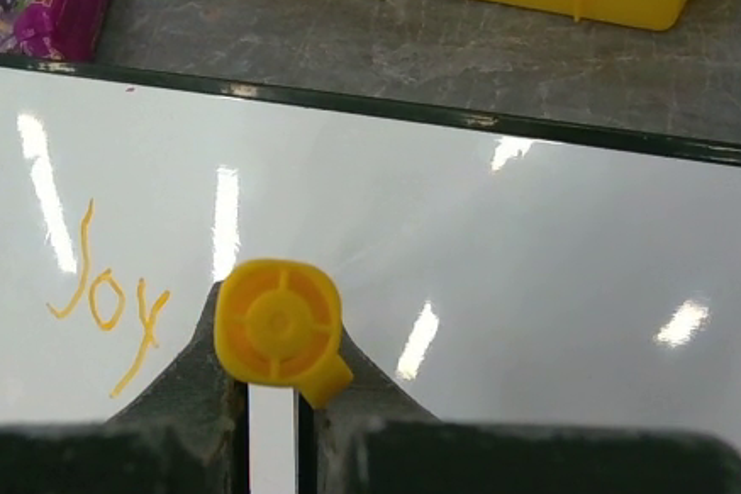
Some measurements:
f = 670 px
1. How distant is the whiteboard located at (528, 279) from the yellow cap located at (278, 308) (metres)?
~0.130 meters.
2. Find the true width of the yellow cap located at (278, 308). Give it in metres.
~0.016 meters.
